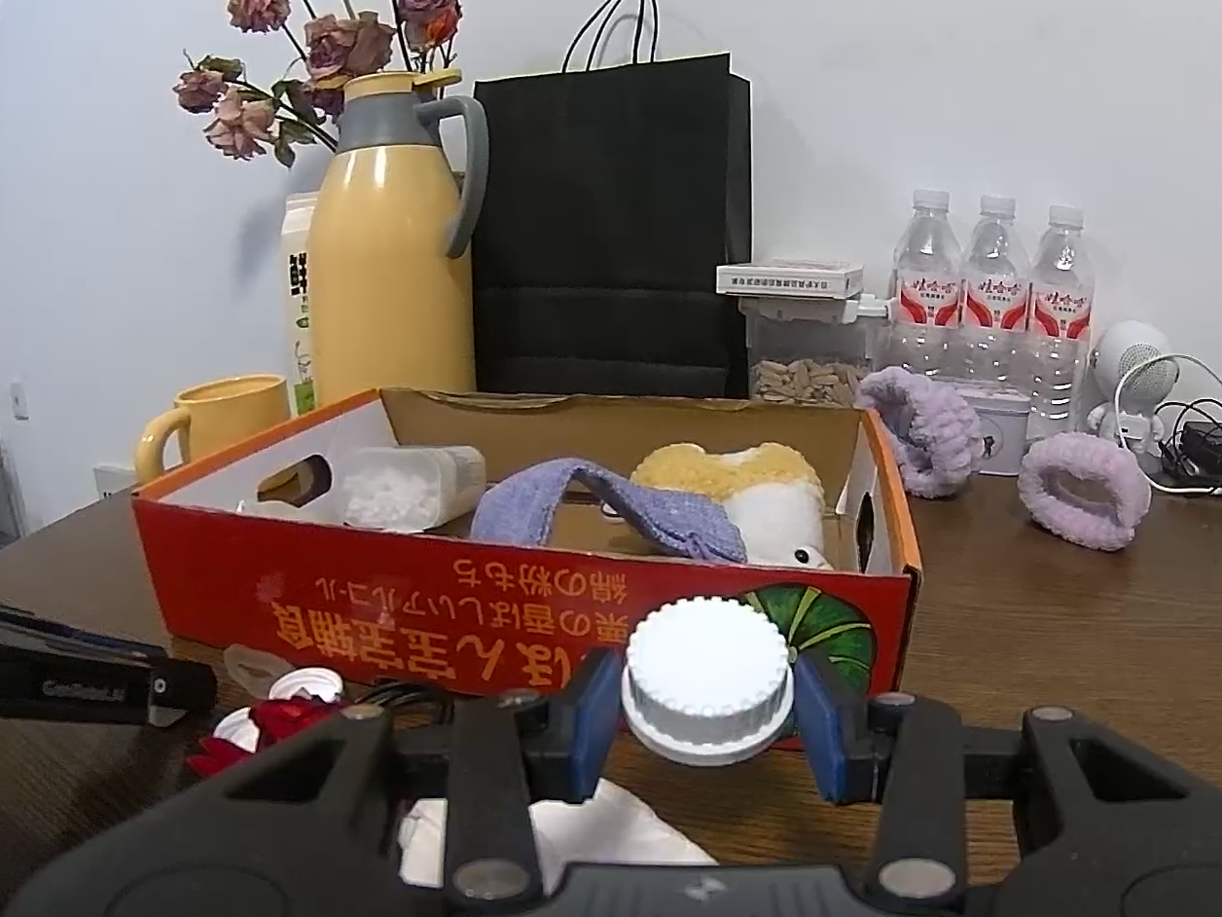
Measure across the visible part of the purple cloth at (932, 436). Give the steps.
True size ≈ 9.2 cm
Edges: (894, 367), (960, 486)
Apparent size = √((960 - 894)² + (486 - 367)²) = 136 px
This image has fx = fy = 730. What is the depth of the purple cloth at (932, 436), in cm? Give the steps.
Depth = focal length · true size / apparent size = 730 · 9.2 / 136 = 49.4 cm
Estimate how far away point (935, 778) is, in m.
0.07
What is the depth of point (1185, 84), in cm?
50.3
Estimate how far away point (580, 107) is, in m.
0.56
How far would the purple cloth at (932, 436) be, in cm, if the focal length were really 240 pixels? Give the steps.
Depth = focal length · true size / apparent size = 240 · 9.2 / 136 = 16.2 cm
